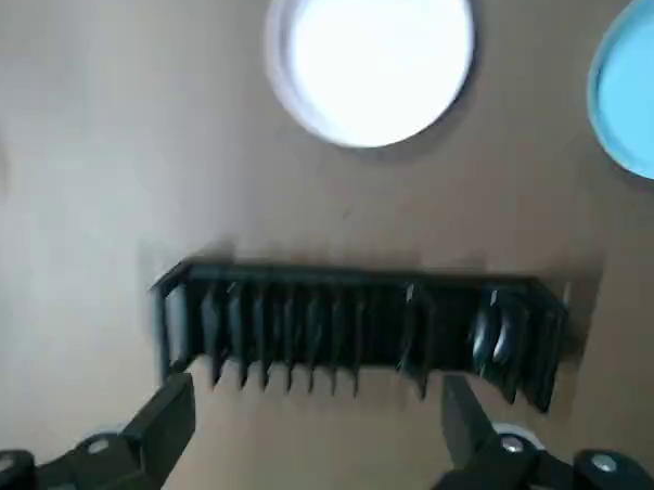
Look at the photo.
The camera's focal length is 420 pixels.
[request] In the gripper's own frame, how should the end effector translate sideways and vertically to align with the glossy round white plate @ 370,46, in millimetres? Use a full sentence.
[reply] In the gripper's frame, pointing the fingers straight at the glossy round white plate @ 370,46 calls for a shift of 33mm right and 204mm up.
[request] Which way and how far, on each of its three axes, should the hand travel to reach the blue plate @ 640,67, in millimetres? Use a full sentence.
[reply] For the tool tip to get to the blue plate @ 640,67, move it 290mm right, 182mm up and 266mm forward.
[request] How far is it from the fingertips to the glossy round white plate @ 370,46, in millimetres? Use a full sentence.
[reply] Measured at the fingertips, my distance to the glossy round white plate @ 370,46 is 344mm.
